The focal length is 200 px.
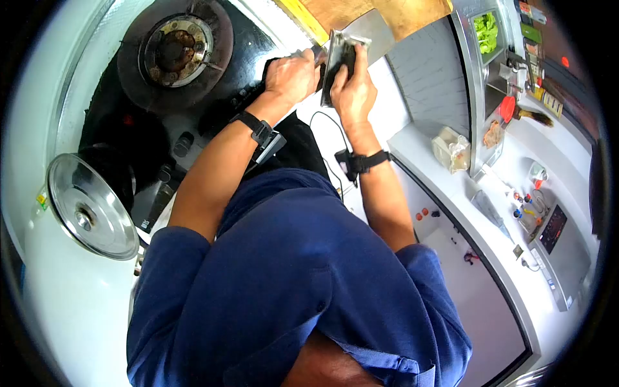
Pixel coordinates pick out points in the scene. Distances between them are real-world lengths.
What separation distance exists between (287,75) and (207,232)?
291 millimetres

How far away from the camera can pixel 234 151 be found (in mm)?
280

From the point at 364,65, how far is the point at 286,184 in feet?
0.986

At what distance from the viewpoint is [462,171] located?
1.036 m

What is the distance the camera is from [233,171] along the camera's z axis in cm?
28.7

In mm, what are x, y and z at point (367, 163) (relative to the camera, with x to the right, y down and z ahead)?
(120, -50, 361)

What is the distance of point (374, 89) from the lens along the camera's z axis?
13.04 inches

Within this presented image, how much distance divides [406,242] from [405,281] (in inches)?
5.35

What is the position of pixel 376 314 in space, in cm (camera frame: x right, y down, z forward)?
(7.3, 12.6, 16.1)

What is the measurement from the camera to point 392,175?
356 mm

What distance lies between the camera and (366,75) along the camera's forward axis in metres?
0.312

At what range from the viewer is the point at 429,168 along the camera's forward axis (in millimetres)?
1292

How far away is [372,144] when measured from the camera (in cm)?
36.2

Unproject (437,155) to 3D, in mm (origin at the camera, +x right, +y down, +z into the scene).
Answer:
(922, -236, 1131)

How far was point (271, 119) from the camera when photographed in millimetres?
316
